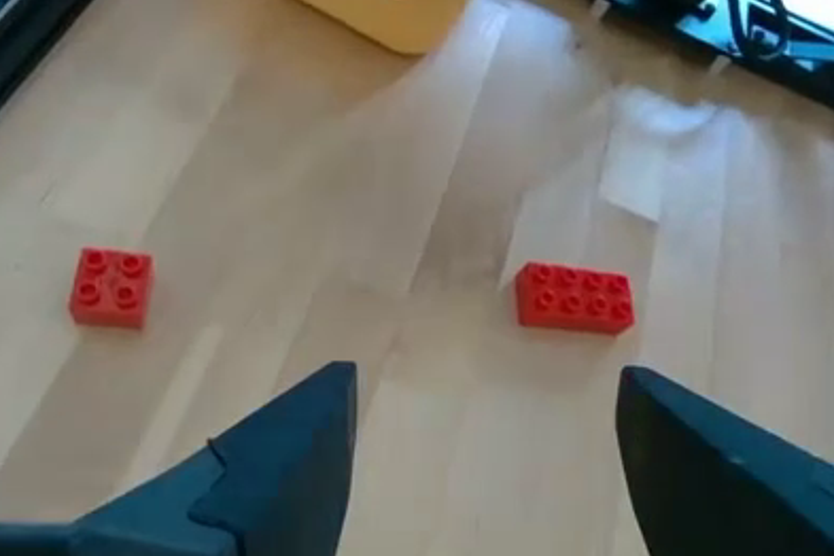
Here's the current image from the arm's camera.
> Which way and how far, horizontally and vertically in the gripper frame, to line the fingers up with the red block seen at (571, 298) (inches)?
right: 3.0 in, then down: 3.6 in
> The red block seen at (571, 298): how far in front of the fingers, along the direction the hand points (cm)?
26.7 cm
